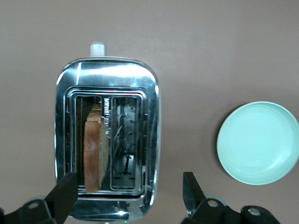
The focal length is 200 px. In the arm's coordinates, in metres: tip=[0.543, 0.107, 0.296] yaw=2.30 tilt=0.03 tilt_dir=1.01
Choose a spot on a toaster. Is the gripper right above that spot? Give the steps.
Toaster: at (146, 80)
Spot straight below the gripper: (135, 135)
Gap right in the picture ~ 0.017 m
Gap up in the picture ~ 0.080 m
Picture right, in the arm's axes = (cos(yaw), sin(yaw)) = (cos(2.30), sin(2.30)) = (-0.666, 0.746)
Picture up, in the arm's axes = (-sin(yaw), cos(yaw)) = (-0.746, -0.666)
Move = gap right * picture right + gap up * picture up = 0.017 * (-0.666, 0.746) + 0.080 * (-0.746, -0.666) = (-0.071, -0.041) m
New position = tip + move = (0.543, 0.107) + (-0.071, -0.041) = (0.472, 0.066) m
Length of the move = sqrt((-0.071)**2 + (-0.041)**2) = 0.082 m
Lined up (within 0.02 m)? 0.082 >= 0.02, so no
